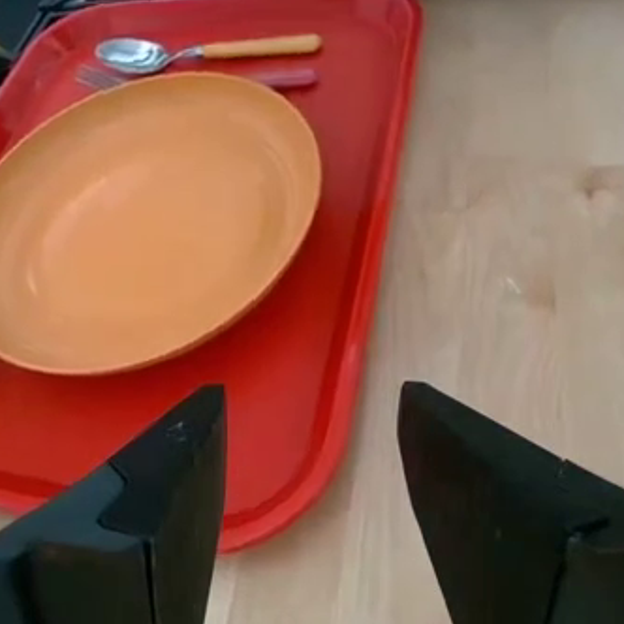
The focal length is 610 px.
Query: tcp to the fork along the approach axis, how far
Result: About 40.8cm.
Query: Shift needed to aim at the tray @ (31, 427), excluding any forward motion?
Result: That's 14.5cm to the left and 12.9cm down.
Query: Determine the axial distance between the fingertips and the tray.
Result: Still 21.6cm.
